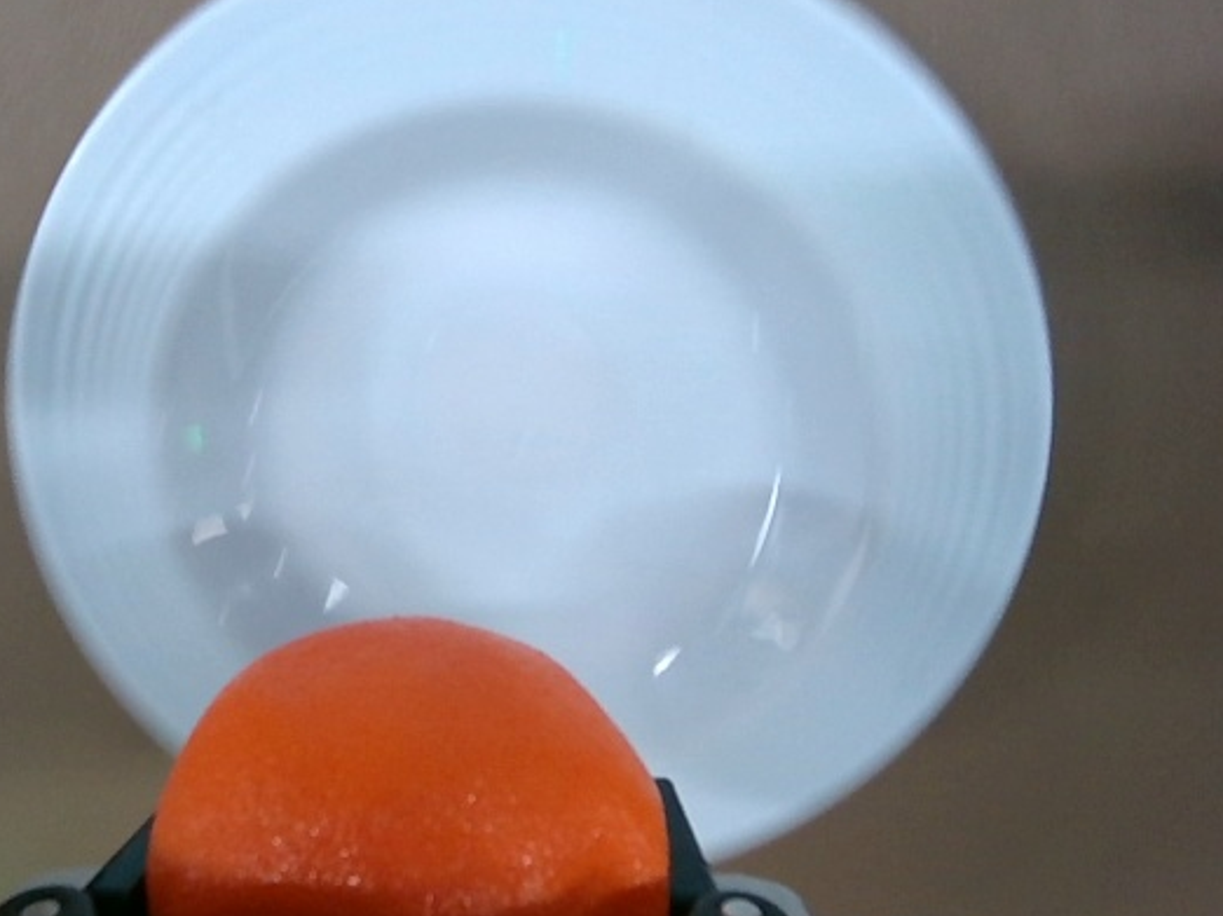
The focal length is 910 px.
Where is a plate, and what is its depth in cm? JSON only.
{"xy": [558, 291], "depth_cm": 19.7}
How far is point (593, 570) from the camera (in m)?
0.223
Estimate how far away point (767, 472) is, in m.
0.208
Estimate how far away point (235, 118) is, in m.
0.171
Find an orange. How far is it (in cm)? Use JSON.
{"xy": [413, 856], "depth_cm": 10.9}
